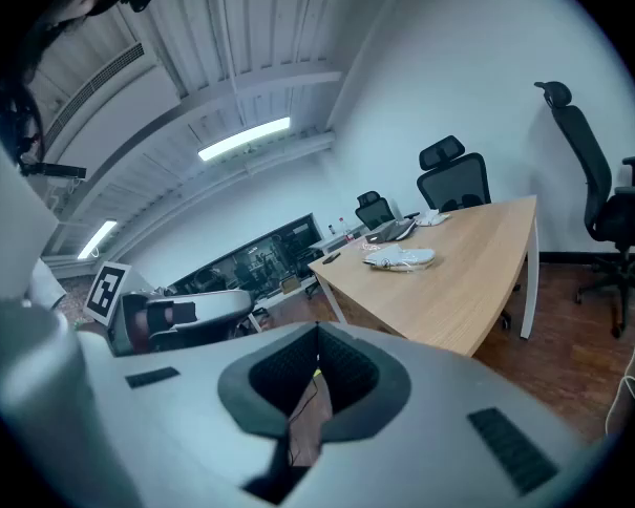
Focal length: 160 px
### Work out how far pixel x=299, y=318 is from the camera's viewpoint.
220.2 centimeters

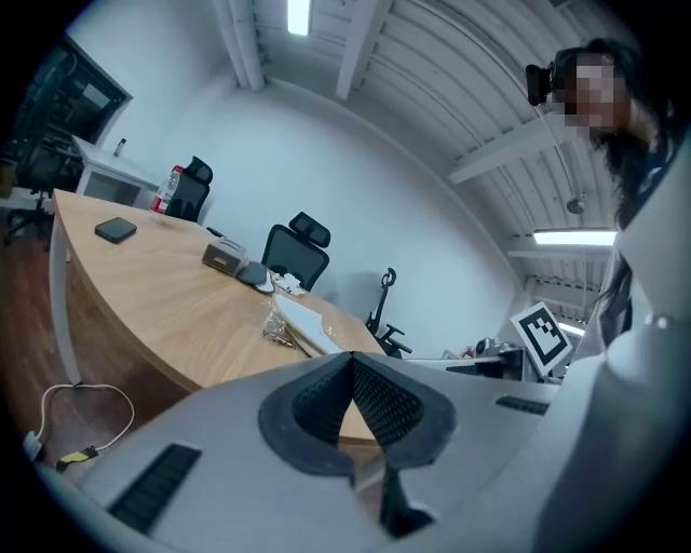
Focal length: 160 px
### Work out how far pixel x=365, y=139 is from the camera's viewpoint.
163.9 centimeters

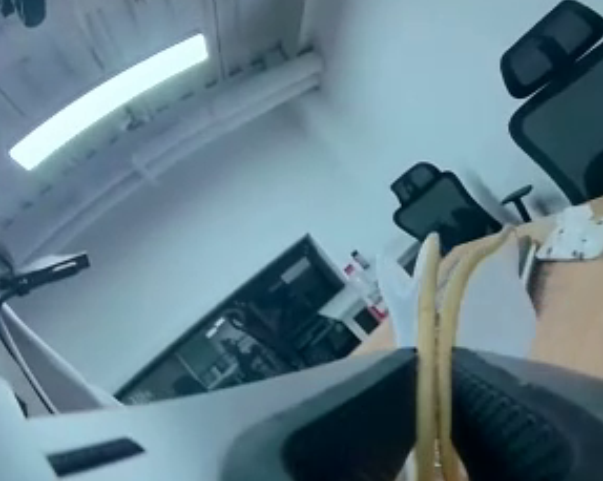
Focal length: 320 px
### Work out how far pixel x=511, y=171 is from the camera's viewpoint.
152.2 centimeters

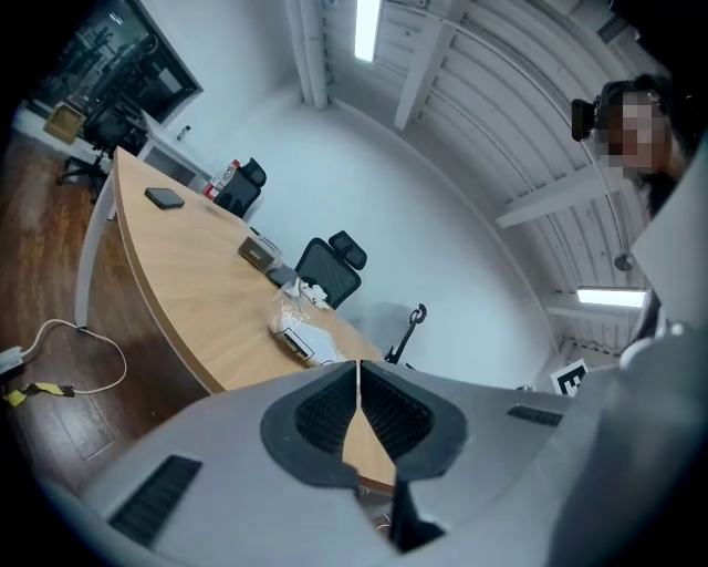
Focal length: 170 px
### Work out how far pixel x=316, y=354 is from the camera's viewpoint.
30.3 centimeters

